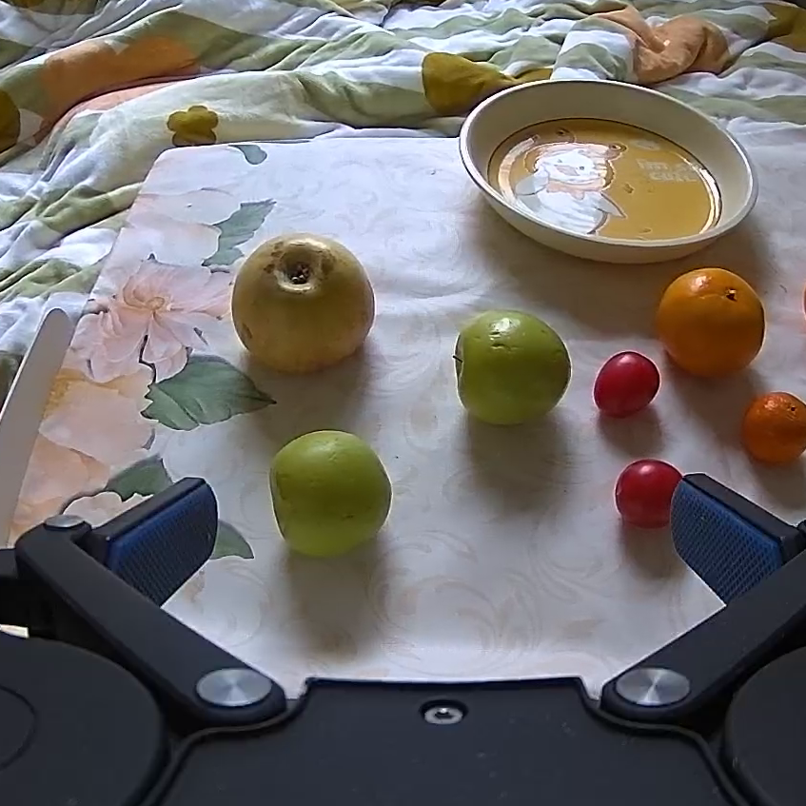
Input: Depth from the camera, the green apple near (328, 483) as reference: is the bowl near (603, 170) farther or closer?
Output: farther
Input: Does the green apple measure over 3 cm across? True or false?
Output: true
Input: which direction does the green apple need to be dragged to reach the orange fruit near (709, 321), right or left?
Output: right
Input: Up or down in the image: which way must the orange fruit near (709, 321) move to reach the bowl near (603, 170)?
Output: up
